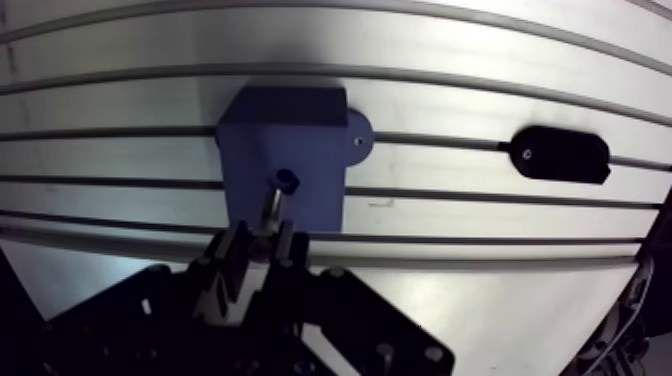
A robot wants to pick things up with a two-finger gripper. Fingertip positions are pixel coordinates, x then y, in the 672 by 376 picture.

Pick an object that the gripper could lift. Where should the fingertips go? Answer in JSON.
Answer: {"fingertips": [[555, 184], [572, 126]]}

